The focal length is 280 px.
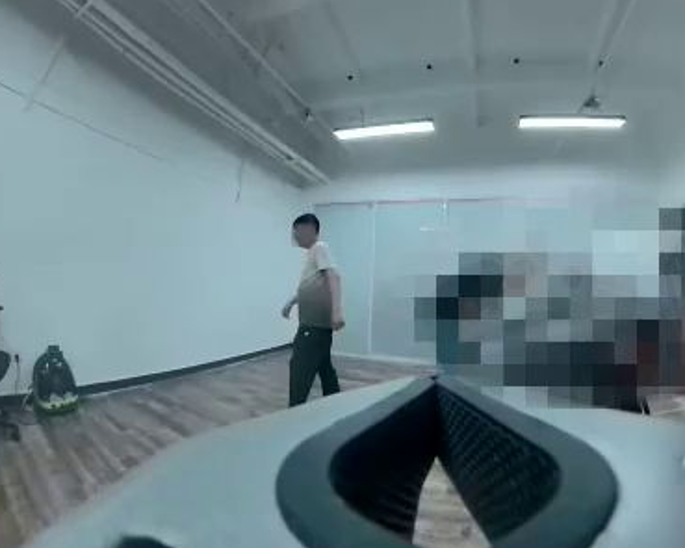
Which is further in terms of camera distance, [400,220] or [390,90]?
[400,220]

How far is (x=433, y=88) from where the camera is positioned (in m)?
2.863

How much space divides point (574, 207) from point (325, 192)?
3.893 metres

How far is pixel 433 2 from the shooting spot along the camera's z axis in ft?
6.256

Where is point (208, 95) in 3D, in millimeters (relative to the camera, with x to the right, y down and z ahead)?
(-1390, -1646, 2427)

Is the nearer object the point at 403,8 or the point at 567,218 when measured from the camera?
the point at 403,8

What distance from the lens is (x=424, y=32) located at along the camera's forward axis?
7.572ft

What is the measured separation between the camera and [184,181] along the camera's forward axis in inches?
118.08

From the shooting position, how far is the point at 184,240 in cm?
306.5

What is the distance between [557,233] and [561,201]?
47.8 cm

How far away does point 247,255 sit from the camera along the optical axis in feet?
12.737

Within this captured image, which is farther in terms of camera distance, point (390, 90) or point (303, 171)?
point (303, 171)

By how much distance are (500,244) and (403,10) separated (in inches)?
122.25

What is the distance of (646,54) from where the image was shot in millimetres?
1336

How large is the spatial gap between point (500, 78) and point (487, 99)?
19.19 inches

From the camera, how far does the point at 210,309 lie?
11.135ft

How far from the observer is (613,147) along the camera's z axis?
2586 mm

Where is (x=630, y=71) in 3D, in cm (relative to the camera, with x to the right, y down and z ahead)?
(330.7, -246.3, 166.3)

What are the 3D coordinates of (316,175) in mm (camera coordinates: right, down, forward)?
(-448, -1515, 4303)

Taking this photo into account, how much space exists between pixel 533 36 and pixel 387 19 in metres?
1.631

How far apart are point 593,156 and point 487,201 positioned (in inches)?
71.71
